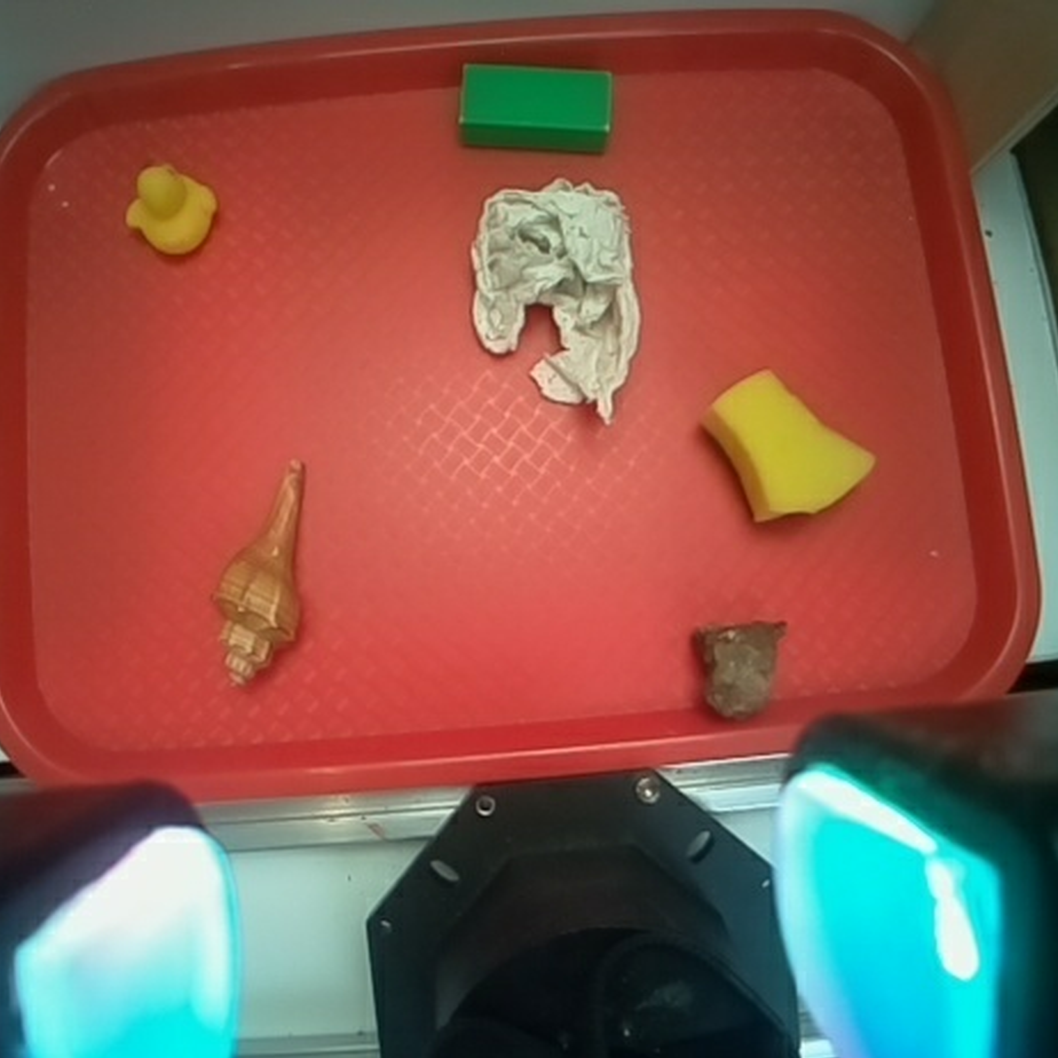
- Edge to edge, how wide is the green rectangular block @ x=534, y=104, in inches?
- 1.4 inches
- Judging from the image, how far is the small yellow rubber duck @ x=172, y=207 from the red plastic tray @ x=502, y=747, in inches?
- 10.1 inches
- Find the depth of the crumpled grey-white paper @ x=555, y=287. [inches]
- 12.2 inches
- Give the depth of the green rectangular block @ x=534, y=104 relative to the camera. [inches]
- 12.2 inches
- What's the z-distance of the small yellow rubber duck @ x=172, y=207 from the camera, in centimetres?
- 30.3 centimetres
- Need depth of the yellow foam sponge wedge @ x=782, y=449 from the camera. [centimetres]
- 29.6 centimetres
